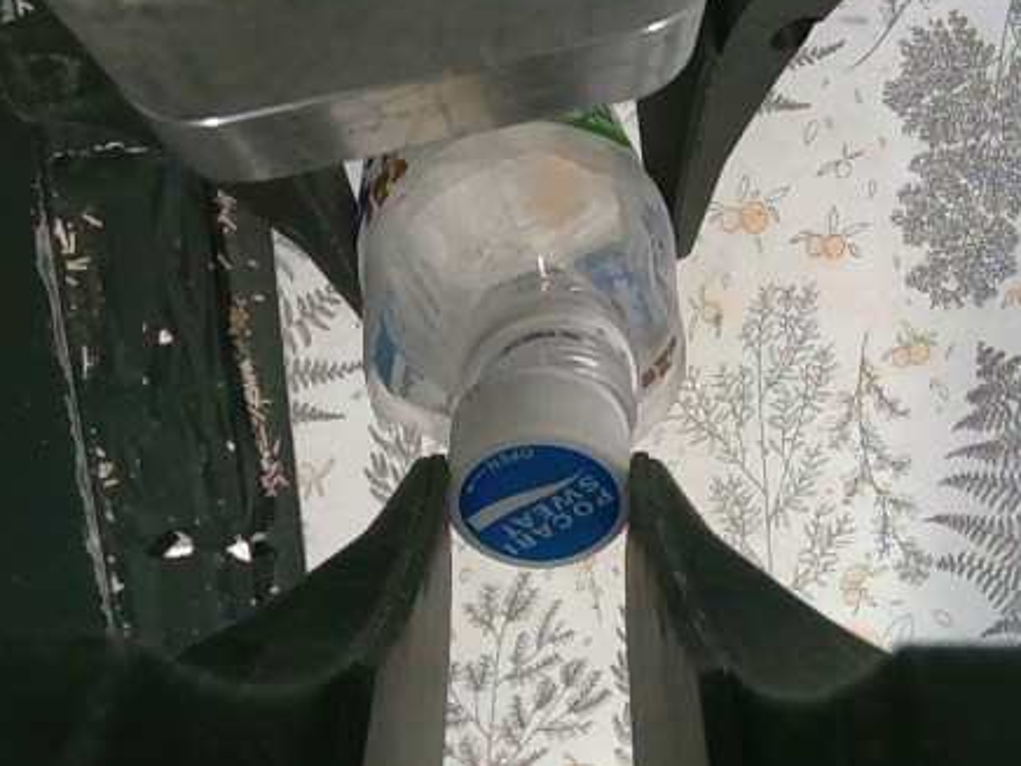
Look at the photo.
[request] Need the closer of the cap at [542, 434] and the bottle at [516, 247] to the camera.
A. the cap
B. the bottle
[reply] A
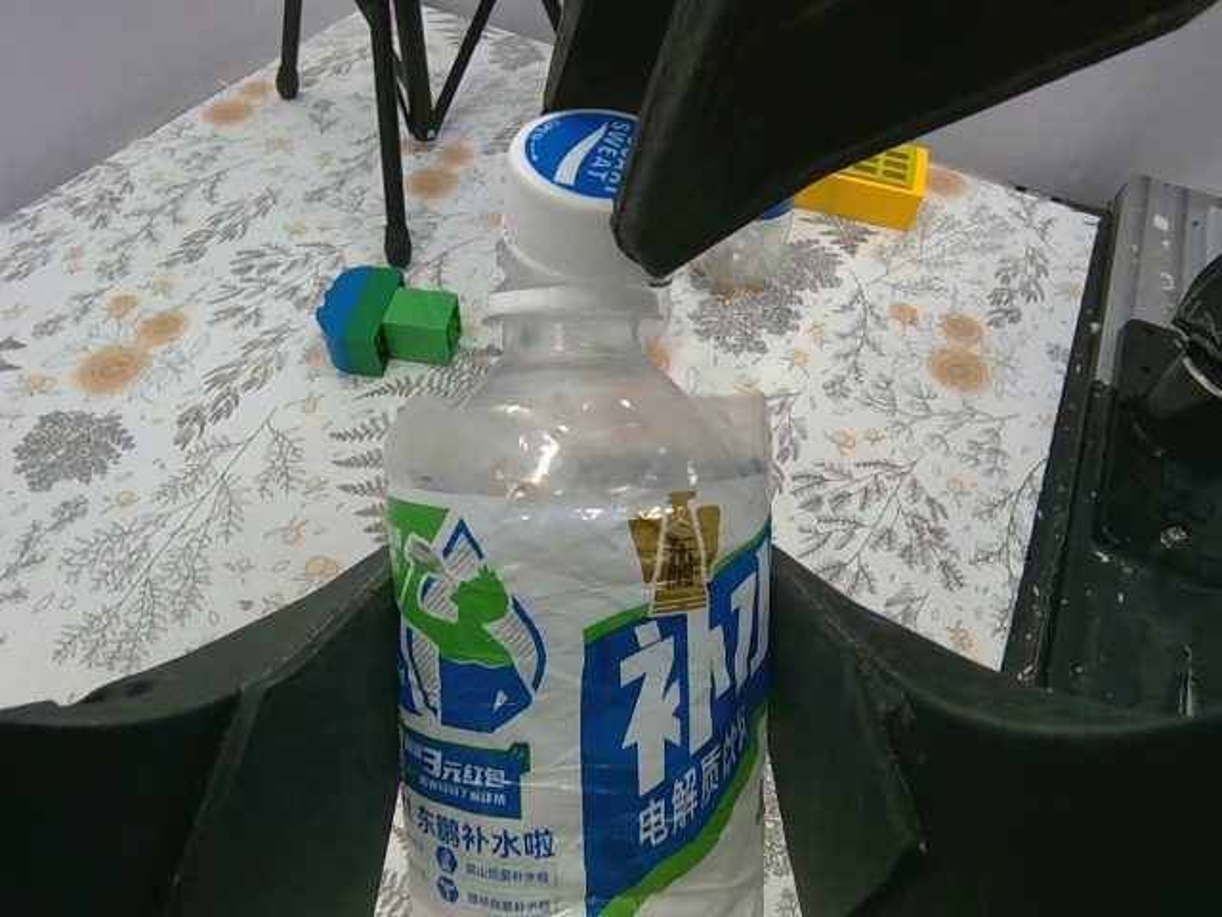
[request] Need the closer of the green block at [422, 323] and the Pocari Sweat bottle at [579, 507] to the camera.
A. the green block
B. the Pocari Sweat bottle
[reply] B
